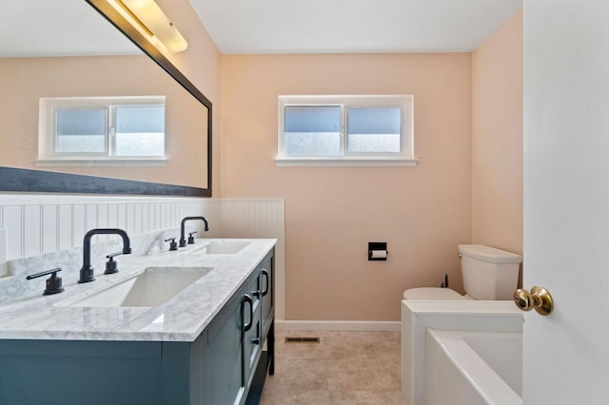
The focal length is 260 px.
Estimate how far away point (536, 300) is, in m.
0.59
